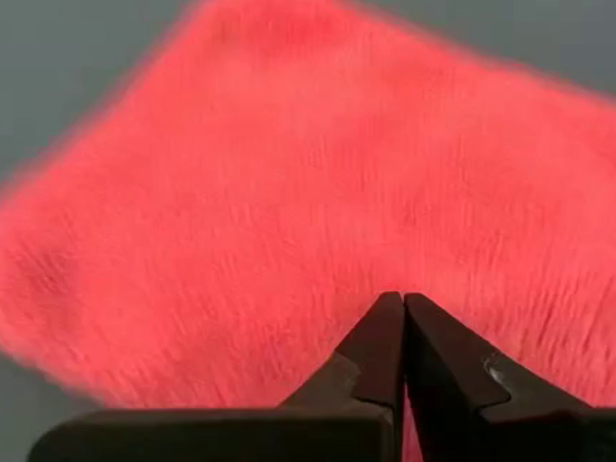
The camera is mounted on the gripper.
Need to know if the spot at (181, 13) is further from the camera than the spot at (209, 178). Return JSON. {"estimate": true}
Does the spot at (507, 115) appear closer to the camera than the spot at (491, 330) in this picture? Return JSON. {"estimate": false}
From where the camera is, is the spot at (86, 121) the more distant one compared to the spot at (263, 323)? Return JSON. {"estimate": true}
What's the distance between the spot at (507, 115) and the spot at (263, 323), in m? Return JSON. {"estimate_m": 0.105}
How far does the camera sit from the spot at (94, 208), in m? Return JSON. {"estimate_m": 0.147}
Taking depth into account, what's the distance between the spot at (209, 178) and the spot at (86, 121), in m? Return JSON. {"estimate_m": 0.058}
